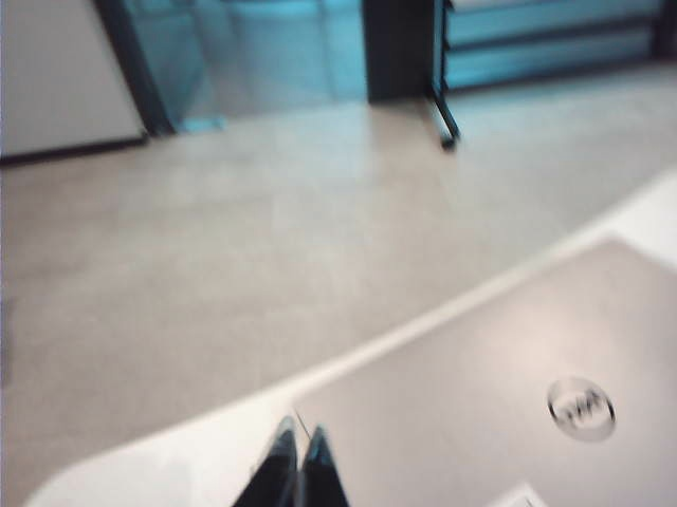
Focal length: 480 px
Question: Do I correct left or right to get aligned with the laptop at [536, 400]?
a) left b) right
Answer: b

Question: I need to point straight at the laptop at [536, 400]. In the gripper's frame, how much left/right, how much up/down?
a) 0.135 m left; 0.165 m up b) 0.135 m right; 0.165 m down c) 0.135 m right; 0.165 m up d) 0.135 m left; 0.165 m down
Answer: b

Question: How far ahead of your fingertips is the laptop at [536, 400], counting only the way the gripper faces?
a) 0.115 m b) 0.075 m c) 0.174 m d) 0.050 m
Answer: c

